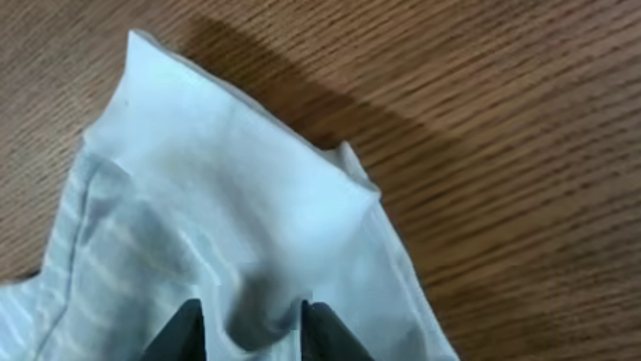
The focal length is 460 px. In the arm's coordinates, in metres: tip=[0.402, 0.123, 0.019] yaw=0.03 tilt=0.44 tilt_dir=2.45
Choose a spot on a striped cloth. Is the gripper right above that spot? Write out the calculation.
Striped cloth: at (216, 214)
Going straight down, the gripper lands at: (297, 274)
Error right in the picture ≈ -0.024 m
Error up in the picture ≈ 0.015 m
Picture right, in the arm's axes = (cos(yaw), sin(yaw)) = (cos(0.03), sin(0.03)) = (1.000, 0.030)
Picture up, in the arm's axes = (-sin(yaw), cos(yaw)) = (-0.030, 1.000)
Move = error right · picture right + error up · picture up = -0.024 · (1.000, 0.030) + 0.015 · (-0.030, 1.000) = (-0.024, 0.014) m
Goal = tip + move = (0.402, 0.123) + (-0.024, 0.014) = (0.378, 0.137) m
Length of the move = √((-0.024)² + 0.014²) = 0.028 m
Lined up (within 0.02 m)? 0.028 ≥ 0.02, so no
